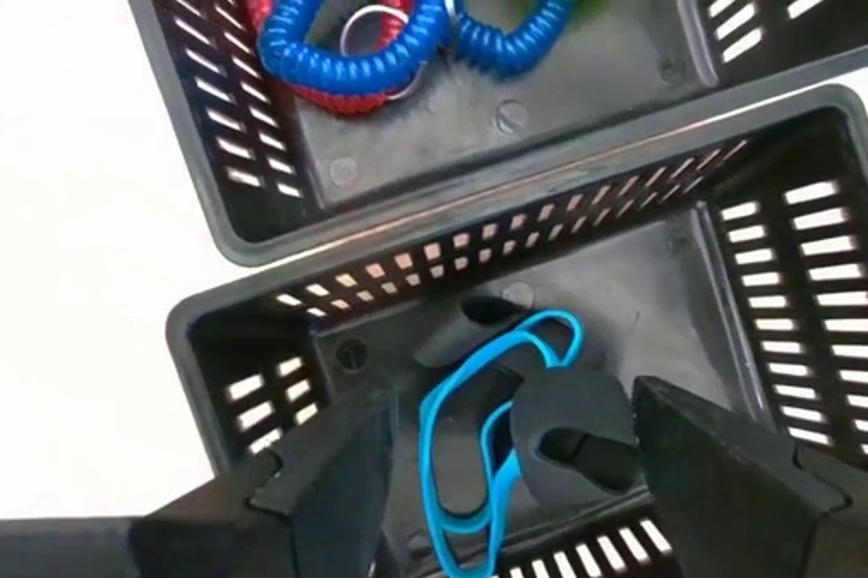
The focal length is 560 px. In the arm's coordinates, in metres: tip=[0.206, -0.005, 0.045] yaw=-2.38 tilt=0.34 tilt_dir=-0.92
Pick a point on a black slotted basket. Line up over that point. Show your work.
Black slotted basket: pixel (783, 294)
Going straight down, the gripper lands at: (500, 367)
Gap right in the picture: about 0.077 m
Gap up in the picture: about 0.020 m
Picture right, in the arm's axes = (cos(yaw), sin(yaw)) = (cos(-2.38), sin(-2.38)) = (-0.724, -0.690)
Picture up, in the arm's axes = (-sin(yaw), cos(yaw)) = (0.690, -0.724)
Move = gap right * picture right + gap up * picture up = 0.077 * (-0.724, -0.690) + 0.020 * (0.690, -0.724) = (-0.042, -0.068) m
New position = tip + move = (0.206, -0.005) + (-0.042, -0.068) = (0.164, -0.073) m
Distance to move = sqrt((-0.042)^2 + (-0.068)^2) = 0.080 m
Already lined up (within 0.02 m)? 0.080 >= 0.02, so no
